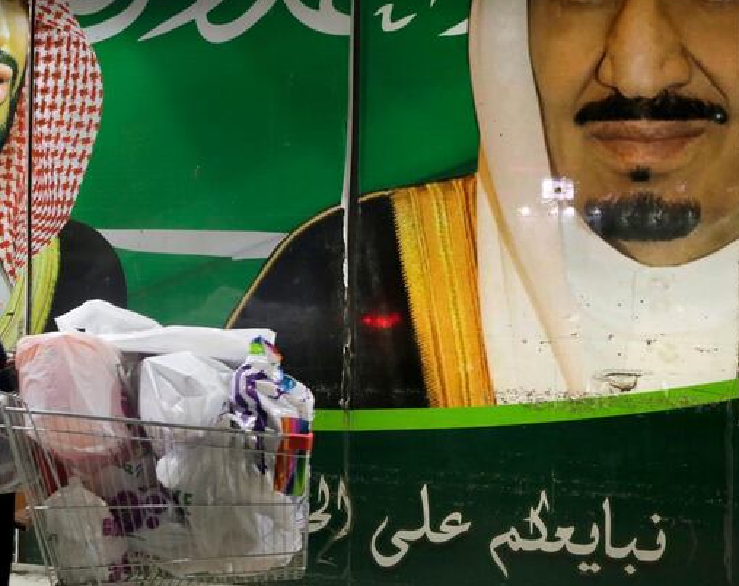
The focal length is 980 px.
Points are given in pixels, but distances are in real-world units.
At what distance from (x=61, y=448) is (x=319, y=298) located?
4.73 feet

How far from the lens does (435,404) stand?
3.70 metres

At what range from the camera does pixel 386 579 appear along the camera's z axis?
3.76m

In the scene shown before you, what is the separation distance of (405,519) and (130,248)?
1.51 m

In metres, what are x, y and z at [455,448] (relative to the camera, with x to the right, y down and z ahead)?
(0.32, 0.57, 3.69)

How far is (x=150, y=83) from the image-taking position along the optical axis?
3.87m

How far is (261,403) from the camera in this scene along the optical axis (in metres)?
2.55

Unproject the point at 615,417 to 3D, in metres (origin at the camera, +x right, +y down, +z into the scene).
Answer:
(0.88, 0.44, 3.58)

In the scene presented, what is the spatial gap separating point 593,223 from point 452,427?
0.91m

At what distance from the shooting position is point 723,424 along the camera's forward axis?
3.53 m

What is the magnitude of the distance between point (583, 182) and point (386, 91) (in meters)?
0.81

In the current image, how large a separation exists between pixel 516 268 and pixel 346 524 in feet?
3.83

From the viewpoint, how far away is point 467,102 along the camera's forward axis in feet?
12.0

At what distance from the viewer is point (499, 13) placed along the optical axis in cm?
362

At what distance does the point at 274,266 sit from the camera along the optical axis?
378 centimetres

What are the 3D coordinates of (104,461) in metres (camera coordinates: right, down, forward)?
(-0.68, 0.43, 2.52)

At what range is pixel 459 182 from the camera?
366 centimetres

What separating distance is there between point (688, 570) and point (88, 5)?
3163mm
